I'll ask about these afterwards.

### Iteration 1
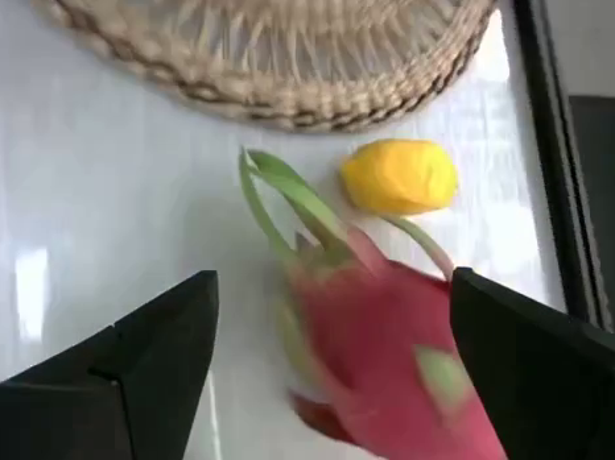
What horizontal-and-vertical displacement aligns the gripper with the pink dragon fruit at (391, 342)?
2.5 cm right, 5.2 cm down

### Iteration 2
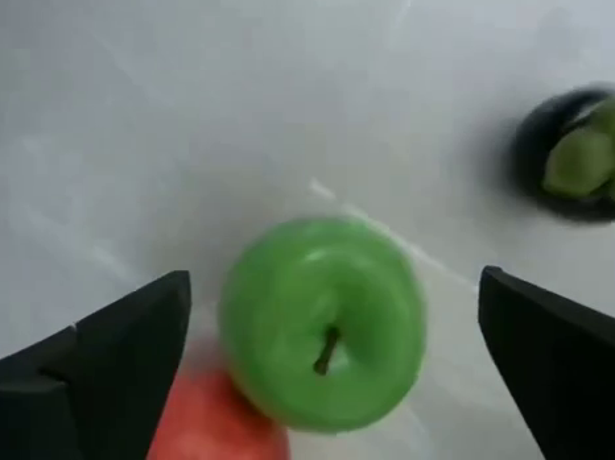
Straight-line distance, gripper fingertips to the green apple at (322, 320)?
about 3.6 cm
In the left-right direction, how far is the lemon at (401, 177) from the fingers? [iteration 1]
4.1 cm right

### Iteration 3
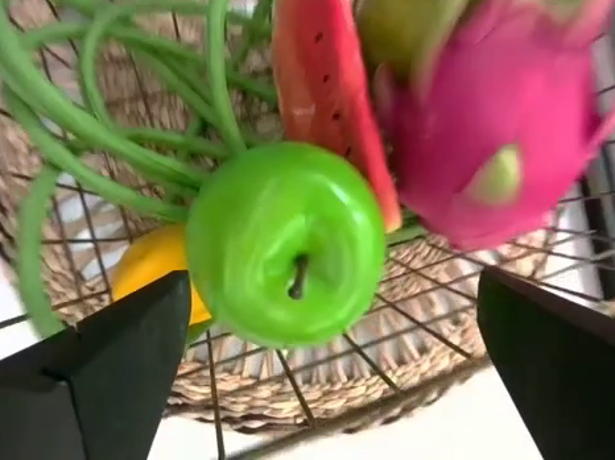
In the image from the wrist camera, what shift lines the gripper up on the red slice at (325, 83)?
0.1 cm left, 4.5 cm up

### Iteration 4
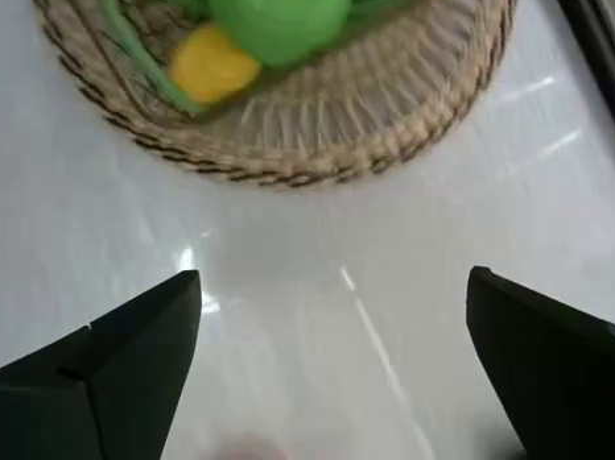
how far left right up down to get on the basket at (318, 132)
0.0 cm left, 0.4 cm up

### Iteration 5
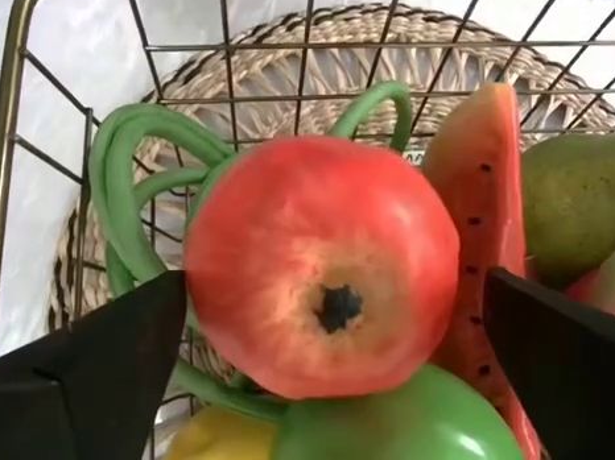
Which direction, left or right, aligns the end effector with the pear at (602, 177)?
right
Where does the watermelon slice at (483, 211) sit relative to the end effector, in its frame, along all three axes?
4.9 cm right, 0.8 cm up, 3.9 cm forward
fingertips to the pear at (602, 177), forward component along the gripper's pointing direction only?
about 6.0 cm
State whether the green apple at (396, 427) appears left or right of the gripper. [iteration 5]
right
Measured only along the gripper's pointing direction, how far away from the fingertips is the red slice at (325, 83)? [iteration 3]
about 10.2 cm
